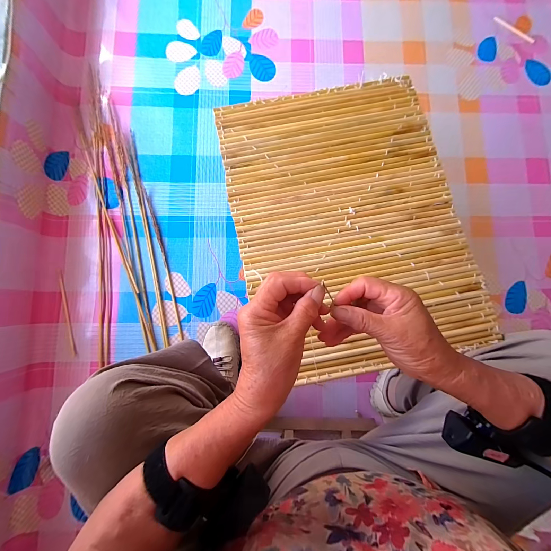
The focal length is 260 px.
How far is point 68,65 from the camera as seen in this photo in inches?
27.36

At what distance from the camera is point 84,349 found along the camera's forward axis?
2.100ft

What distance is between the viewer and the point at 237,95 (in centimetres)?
71.5

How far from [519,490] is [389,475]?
0.423 ft

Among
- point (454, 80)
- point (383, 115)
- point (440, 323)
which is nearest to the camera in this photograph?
point (440, 323)

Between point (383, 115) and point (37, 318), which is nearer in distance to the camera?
point (383, 115)

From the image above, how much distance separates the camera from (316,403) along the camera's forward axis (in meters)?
0.638

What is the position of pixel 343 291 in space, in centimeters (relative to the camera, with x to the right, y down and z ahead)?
(6.6, 1.6, 25.2)

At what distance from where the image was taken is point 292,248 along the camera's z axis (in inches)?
16.07

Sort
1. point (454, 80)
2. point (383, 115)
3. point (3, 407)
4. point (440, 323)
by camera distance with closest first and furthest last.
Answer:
point (440, 323), point (383, 115), point (3, 407), point (454, 80)

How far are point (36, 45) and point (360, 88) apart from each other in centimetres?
75.2

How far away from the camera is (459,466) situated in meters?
0.318

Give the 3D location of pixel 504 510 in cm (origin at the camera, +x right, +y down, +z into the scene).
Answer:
(24.7, 25.3, 28.2)

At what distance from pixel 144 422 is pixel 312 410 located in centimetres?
46.8

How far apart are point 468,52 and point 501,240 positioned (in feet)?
1.770

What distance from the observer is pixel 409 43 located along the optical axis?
73.6 cm

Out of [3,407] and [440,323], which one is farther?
[3,407]

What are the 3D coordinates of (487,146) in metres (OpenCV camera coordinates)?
(0.591, -0.359, 0.730)

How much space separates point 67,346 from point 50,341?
45mm

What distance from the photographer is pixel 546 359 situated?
287mm

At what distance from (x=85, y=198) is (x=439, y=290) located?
32.62 inches

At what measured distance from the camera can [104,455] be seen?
9.27 inches
